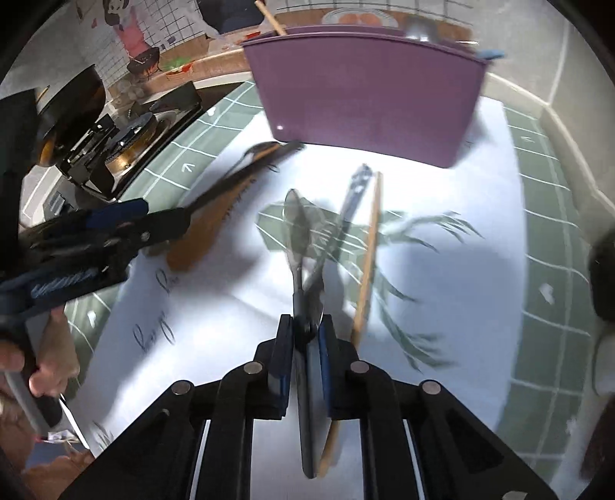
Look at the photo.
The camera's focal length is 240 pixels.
Question: Estimate the camera's range to the spot at pixel <432, 288>.
A) 19 centimeters
B) 13 centimeters
C) 9 centimeters
Answer: B) 13 centimeters

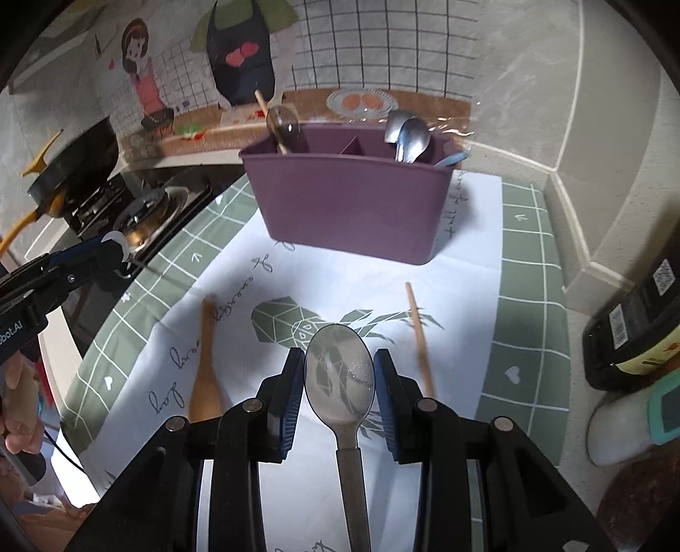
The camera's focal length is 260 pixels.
Question: Estimate the camera's range to the spot at pixel <118, 253>.
A) 8 centimeters
B) 11 centimeters
Answer: B) 11 centimeters

